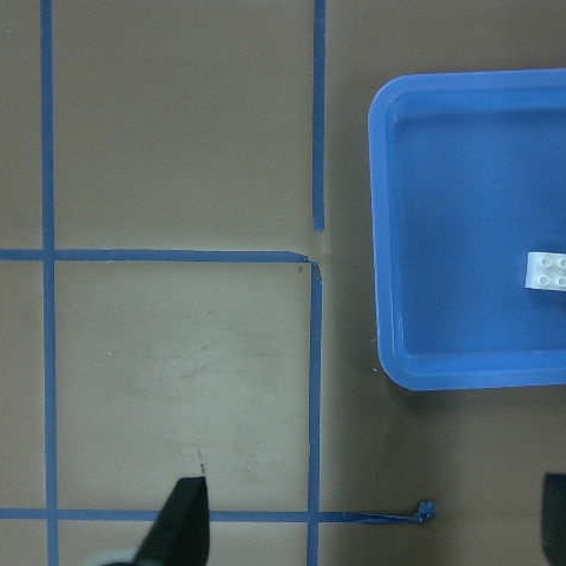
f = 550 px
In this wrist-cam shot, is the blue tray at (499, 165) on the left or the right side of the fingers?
It's right for the blue tray at (499, 165).
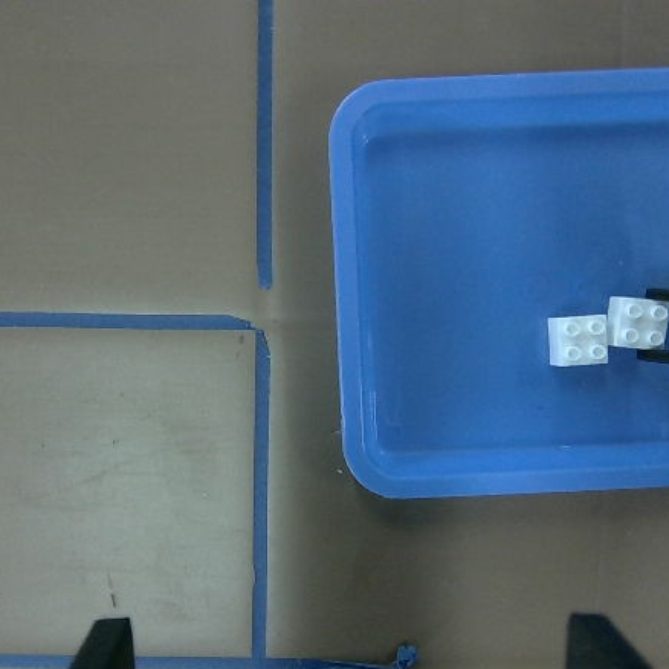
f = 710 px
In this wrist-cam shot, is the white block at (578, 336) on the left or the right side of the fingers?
It's right for the white block at (578, 336).
